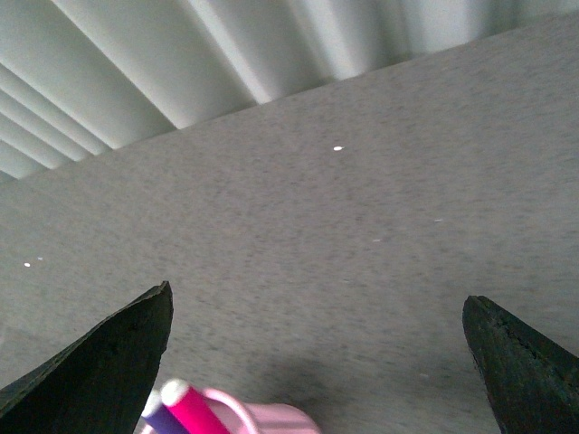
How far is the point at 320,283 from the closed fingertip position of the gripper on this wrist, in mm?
210

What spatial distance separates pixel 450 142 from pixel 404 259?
11.9 cm

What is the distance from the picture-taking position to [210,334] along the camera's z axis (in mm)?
329

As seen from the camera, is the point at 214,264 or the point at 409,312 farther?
the point at 214,264

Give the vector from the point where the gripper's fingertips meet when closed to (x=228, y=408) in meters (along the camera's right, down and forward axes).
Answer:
(-0.042, 0.081, 0.098)

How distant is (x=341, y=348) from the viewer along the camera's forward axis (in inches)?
10.76

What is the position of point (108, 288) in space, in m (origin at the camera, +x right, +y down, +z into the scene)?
(-0.214, 0.080, 0.423)

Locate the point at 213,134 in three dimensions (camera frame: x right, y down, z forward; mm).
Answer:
(-102, -116, 479)

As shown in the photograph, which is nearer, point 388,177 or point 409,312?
point 409,312

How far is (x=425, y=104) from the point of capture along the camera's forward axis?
0.353m

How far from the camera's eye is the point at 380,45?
0.402 meters

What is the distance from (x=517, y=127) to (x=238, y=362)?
306 mm

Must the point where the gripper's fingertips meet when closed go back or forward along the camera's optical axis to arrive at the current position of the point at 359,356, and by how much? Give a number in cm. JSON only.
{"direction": "forward", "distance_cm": 16.4}

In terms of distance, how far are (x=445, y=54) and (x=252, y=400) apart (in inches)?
14.95

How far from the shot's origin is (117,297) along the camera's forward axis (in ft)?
1.344

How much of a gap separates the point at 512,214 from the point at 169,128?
0.477 meters

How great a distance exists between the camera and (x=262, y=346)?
30.1cm

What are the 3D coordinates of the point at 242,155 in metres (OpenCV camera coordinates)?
(-0.057, -0.079, 0.433)

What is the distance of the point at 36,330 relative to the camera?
44.3 centimetres

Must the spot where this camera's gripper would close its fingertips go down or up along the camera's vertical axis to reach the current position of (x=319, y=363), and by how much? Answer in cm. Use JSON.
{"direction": "down", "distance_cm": 8.6}

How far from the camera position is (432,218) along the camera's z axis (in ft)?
0.958

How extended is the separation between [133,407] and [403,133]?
329 millimetres

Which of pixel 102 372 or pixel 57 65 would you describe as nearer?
pixel 102 372

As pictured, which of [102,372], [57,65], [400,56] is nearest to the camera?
[102,372]

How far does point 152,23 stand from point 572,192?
1.425ft

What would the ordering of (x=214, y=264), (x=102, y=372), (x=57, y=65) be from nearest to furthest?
(x=102, y=372) < (x=214, y=264) < (x=57, y=65)

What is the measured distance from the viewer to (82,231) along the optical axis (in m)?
0.503
